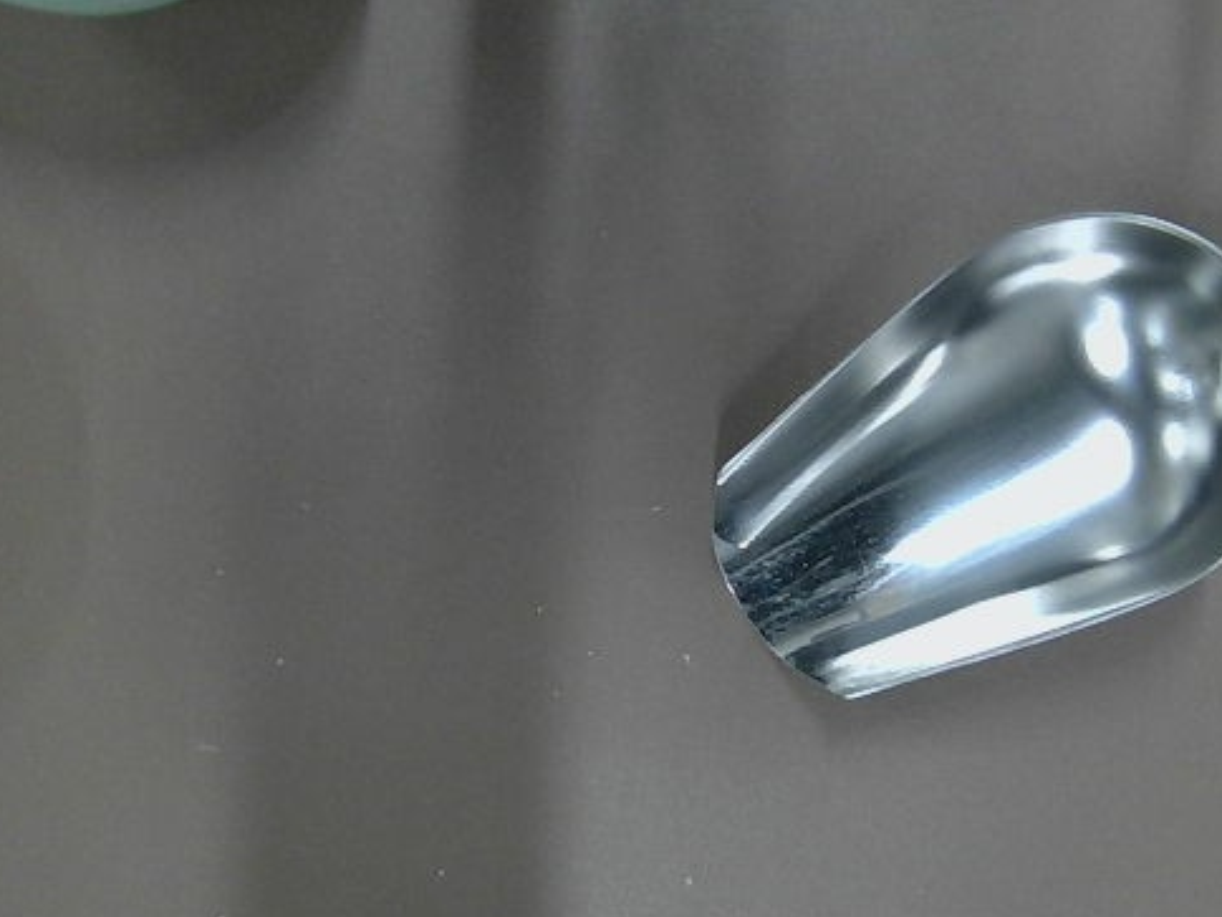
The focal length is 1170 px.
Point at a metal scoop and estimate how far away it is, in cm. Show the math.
Pixel: (1023, 448)
Opposite edges: (1050, 222), (1178, 590)
Span in pixels = √((1178 - 1050)² + (590 - 222)²) = 390 px
Physical span ≈ 9.5 cm
Depth = focal length × physical span / span in pixels = 1170 × 9.5 / 390 = 28.5 cm
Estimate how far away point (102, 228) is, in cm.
32.4
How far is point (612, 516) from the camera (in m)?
0.32
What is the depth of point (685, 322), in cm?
32.2
